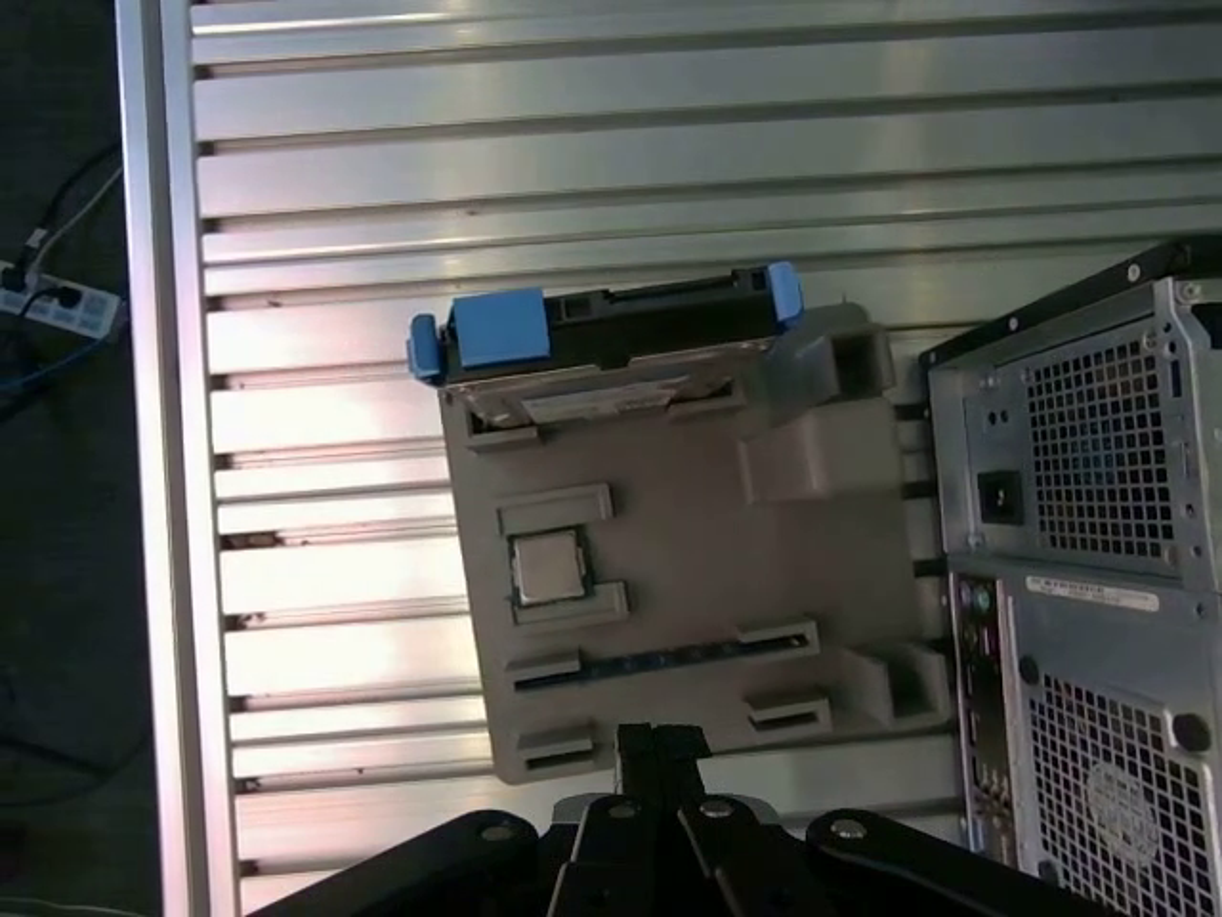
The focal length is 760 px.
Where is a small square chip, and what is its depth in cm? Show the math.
Pixel: (548, 570)
Endpoints: (512, 573), (584, 563)
Span in pixels = √((584 − 512)² + (573 − 563)²) = 73 px
True span ≈ 3.4 cm
Depth = focal length × true span / span in pixels = 760 × 3.4 / 73 = 35.4 cm
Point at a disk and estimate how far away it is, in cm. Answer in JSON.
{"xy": [631, 316], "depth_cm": 22.5}
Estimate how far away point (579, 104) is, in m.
0.39
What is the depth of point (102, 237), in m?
1.21
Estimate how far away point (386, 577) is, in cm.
37.3
